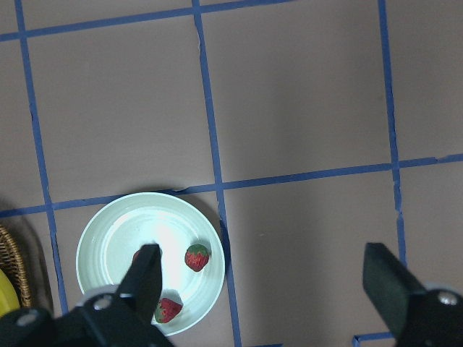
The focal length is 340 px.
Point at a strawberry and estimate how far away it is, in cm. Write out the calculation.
Location: (197, 256)
Edge pixels: (187, 265), (205, 247)
Size in pixels = √((205 − 187)² + (265 − 247)²) = 25 px
Physical size ≈ 3.2 cm
Depth = focal length × physical size / size in pixels = 340 × 3.2 / 25 = 43.5 cm
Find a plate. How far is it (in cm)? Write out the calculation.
Location: (137, 220)
Edge pixels: (88, 224), (220, 291)
Size in pixels = √((220 − 88)² + (291 − 224)²) = 148 px
Physical size ≈ 19.6 cm
Depth = focal length × physical size / size in pixels = 340 × 19.6 / 148 = 45.0 cm
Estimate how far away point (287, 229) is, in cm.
46.3
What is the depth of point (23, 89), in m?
0.459
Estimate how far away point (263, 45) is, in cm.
44.8
